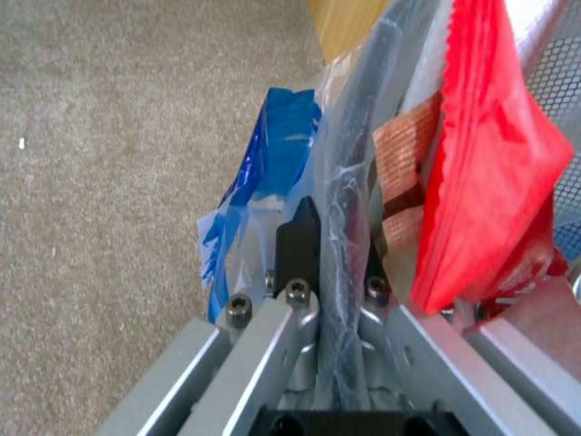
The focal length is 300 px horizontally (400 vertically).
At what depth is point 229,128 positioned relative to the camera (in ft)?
1.43

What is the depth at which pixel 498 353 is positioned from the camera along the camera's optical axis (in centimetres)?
7.4

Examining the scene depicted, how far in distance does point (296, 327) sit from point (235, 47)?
1.558ft

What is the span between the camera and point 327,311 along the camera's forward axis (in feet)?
0.34

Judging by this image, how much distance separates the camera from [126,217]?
0.36 meters

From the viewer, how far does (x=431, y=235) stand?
81 millimetres

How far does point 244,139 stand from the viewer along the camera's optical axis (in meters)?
0.44

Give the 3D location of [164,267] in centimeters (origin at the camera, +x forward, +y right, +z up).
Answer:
(35.1, -14.8, -4.2)

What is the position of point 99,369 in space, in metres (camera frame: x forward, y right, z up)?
(0.302, -0.196, -0.116)

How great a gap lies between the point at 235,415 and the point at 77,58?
0.49 meters

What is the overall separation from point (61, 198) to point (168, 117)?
0.15 m

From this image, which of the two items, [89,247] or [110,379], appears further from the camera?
[89,247]

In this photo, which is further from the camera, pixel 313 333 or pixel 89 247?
pixel 89 247

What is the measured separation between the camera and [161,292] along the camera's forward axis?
1.120 feet

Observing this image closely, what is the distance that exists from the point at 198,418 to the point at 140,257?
0.33 m

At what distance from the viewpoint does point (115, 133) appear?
38.8cm

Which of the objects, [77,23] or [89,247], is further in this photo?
[77,23]
